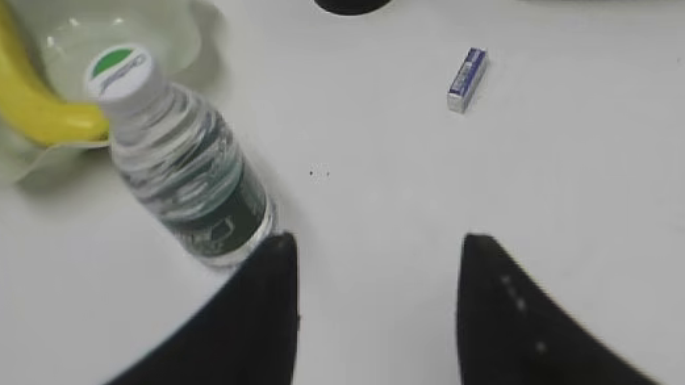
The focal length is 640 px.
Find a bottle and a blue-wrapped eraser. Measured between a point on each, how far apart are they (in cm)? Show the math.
Bottle: at (175, 154), depth ≈ 30.3 cm
Blue-wrapped eraser: at (473, 66), depth ≈ 44.6 cm
Difference across the image ≈ 17.2 cm
Depth difference = 44.6 − 30.3 = 14.3 cm
Distance = √(difference across the image² + depth difference²) = √(17.2² + 14.3²) = 22.4 cm
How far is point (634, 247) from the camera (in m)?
0.379
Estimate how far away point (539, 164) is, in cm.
41.6
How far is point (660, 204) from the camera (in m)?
0.392
